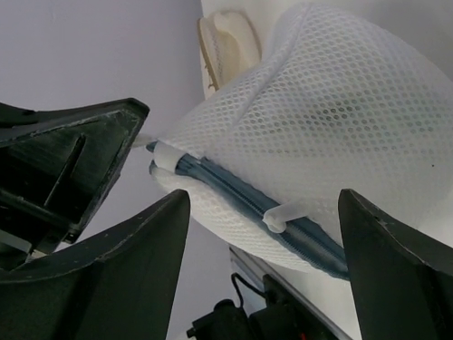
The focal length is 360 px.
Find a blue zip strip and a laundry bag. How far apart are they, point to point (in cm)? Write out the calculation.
Blue zip strip: at (303, 238), depth ≈ 16.1 cm
Laundry bag: at (342, 107), depth ≈ 18.4 cm
Gap in the image plane ≈ 6.5 cm
Depth gap = 18.4 - 16.1 = 2.3 cm
Straight-line distance = √(gap in the image plane² + depth gap²) = √(6.5² + 2.3²) = 6.9 cm
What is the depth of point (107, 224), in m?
0.701
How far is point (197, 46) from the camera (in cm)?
74.0
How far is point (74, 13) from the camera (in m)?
0.640
